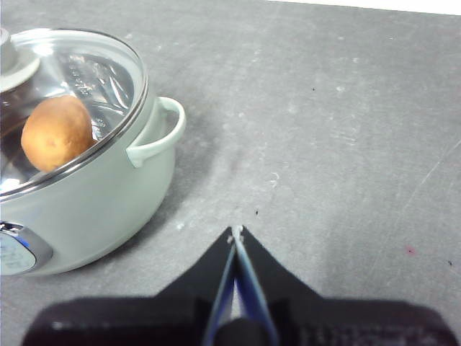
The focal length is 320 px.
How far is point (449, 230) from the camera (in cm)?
33.8
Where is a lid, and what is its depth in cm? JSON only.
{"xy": [87, 65], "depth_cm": 36.7}
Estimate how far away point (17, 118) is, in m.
0.38
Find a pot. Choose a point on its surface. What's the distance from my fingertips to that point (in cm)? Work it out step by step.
Where the fingertips would meet: pixel (235, 234), depth ≈ 13.4 cm
Pot: pixel (68, 215), depth ≈ 25.7 cm
Ahead = object depth - fingertip depth = 25.7 - 13.4 = 12.3 cm
Right of the fingertips ≈ -13.2 cm
Down from the fingertips ≈ 0.9 cm
Straight-line distance = √(ahead² + right² + down²) = √(12.3² + (-13.2)² + 0.9²) = 18.1 cm
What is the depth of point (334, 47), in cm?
56.5
